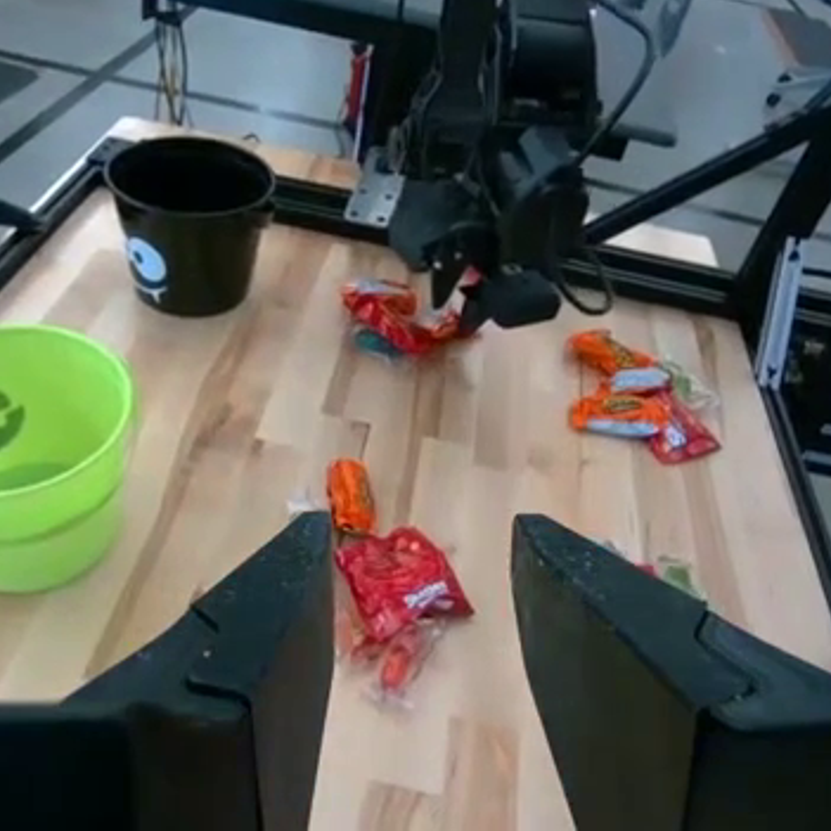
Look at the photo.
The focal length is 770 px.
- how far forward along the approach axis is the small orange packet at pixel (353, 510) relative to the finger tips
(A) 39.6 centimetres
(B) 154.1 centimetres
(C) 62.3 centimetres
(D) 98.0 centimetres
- A
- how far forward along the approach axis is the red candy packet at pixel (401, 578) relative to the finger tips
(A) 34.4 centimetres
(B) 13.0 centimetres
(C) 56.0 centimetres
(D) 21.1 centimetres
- A
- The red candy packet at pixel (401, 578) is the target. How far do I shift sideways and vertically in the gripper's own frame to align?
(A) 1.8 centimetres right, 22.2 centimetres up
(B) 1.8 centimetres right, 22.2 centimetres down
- B
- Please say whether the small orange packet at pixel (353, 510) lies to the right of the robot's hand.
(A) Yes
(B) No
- B
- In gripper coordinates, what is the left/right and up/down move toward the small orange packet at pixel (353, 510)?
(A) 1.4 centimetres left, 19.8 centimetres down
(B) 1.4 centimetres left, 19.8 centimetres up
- A
